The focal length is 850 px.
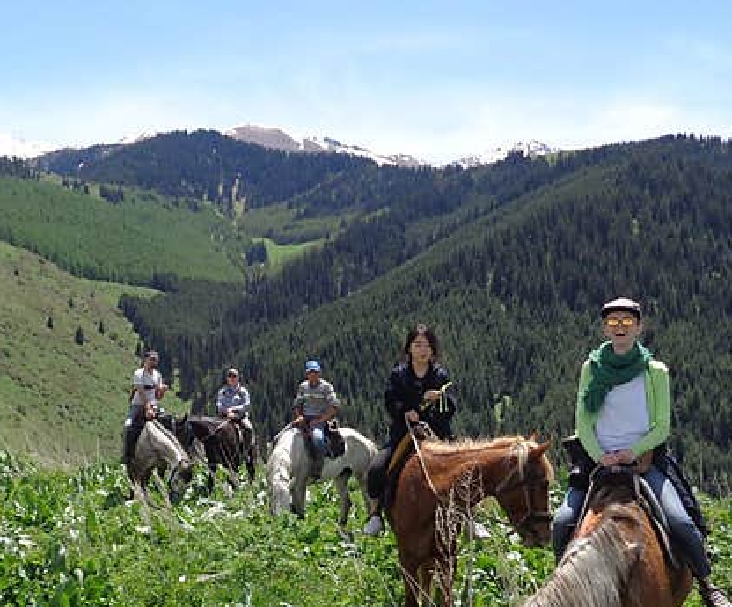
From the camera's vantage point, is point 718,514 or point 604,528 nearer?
point 604,528

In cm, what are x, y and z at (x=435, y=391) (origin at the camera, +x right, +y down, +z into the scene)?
(81, 113, 1084)

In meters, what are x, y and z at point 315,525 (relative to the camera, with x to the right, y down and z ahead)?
(-0.79, 3.38, 12.79)

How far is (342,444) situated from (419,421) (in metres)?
5.41

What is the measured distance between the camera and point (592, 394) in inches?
303

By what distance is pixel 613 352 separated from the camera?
25.0 ft

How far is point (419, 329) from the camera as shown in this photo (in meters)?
11.1

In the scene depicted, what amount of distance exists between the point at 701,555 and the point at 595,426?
1266 millimetres

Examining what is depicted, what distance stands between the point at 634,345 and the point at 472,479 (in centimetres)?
243

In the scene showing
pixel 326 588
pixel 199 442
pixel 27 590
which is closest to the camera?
pixel 27 590

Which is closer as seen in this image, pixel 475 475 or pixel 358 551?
pixel 475 475

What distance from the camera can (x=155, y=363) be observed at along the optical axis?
18.5 meters

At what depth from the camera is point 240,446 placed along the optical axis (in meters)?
19.9

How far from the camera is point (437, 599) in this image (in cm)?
923

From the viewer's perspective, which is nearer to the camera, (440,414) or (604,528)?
(604,528)

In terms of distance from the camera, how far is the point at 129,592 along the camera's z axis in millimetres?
9516

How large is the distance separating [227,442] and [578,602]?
1453 centimetres

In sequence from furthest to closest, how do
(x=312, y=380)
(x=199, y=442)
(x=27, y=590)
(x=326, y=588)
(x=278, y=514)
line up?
(x=199, y=442) > (x=312, y=380) > (x=278, y=514) > (x=326, y=588) > (x=27, y=590)

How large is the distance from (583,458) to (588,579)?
2100 millimetres

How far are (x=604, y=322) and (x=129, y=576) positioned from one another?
6235 millimetres

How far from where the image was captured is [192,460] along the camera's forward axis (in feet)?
63.1

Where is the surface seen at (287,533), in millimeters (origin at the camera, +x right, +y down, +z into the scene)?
(-1178, 3419, 12363)

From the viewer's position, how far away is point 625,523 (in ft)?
22.3
